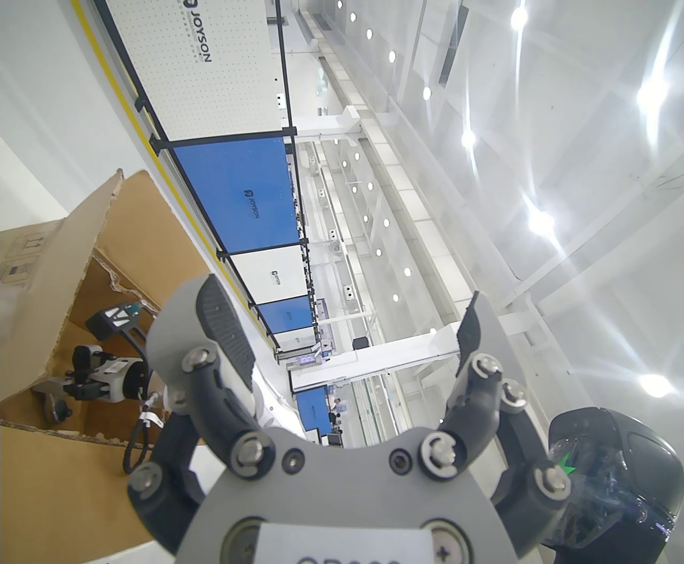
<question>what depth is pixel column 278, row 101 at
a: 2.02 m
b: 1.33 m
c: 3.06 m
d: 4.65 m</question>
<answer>a: 2.02 m</answer>
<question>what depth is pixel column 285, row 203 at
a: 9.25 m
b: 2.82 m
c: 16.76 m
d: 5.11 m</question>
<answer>b: 2.82 m</answer>
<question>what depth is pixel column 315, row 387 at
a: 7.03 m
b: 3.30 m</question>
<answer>a: 7.03 m</answer>
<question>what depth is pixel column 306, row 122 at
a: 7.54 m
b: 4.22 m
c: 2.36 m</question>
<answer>a: 7.54 m</answer>
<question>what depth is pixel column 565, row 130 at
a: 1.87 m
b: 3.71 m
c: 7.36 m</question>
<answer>b: 3.71 m</answer>
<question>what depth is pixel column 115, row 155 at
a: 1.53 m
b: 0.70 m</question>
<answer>a: 1.53 m</answer>
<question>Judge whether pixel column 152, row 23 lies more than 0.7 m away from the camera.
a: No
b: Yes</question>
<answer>b: Yes</answer>
